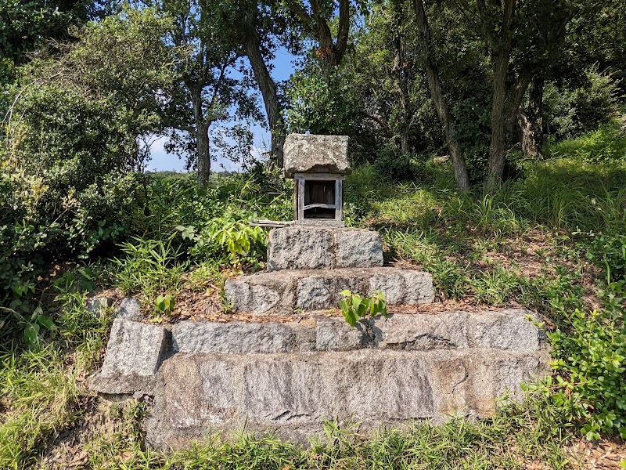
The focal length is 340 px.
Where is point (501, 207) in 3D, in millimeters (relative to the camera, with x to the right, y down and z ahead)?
(2700, -397, 4797)

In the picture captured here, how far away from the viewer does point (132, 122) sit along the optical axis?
384 cm

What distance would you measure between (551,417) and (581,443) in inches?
9.4

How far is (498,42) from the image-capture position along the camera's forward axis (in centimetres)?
521

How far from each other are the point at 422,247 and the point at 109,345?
10.9ft

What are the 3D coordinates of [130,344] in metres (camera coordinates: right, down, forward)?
(-1.55, 0.93, 2.85)

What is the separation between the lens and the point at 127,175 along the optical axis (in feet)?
11.9

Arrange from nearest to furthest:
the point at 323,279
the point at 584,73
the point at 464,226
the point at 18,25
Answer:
the point at 323,279
the point at 464,226
the point at 18,25
the point at 584,73

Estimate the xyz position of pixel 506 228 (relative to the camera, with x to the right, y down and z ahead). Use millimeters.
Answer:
(2479, -85, 4297)

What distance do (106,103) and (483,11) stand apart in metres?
5.57

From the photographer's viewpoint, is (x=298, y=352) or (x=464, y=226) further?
(x=464, y=226)

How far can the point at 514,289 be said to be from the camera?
11.0 ft

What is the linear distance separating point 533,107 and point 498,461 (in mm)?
9648

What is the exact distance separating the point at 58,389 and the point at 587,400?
13.5 feet

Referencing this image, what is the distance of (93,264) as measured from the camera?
3.56 m

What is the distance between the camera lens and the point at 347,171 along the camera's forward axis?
12.6 feet

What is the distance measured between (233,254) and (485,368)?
264 cm

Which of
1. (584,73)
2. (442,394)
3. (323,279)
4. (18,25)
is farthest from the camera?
(584,73)

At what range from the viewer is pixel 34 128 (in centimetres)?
346

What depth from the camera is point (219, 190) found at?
538 cm

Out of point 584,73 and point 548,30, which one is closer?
point 548,30

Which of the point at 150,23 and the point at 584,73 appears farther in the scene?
the point at 584,73

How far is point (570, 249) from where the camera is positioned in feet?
12.0
